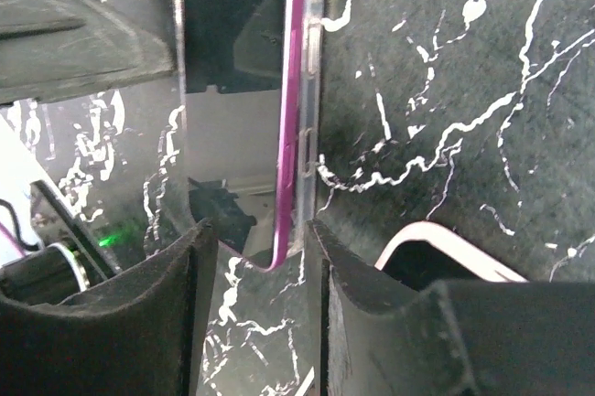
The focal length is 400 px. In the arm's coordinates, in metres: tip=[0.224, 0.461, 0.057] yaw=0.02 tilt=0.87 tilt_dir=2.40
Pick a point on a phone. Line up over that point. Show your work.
Phone: pixel (245, 6)
Where the gripper would land: (282, 216)
Offset right in the picture ≈ -0.021 m
Offset up in the picture ≈ 0.078 m
Picture right, in the arm's axes = (cos(yaw), sin(yaw)) = (cos(0.02), sin(0.02)) = (1.000, 0.020)
Picture up, in the arm's axes = (-sin(yaw), cos(yaw)) = (-0.020, 1.000)
Move = offset right × picture right + offset up × picture up = -0.021 × (1.000, 0.020) + 0.078 × (-0.020, 1.000) = (-0.023, 0.078) m
Goal = tip + move = (0.224, 0.461) + (-0.023, 0.078) = (0.201, 0.539) m
Length of the move = √((-0.023)² + 0.078²) = 0.081 m
Lined up to begin with (within 0.02 m)? 0.081 ≥ 0.02, so no
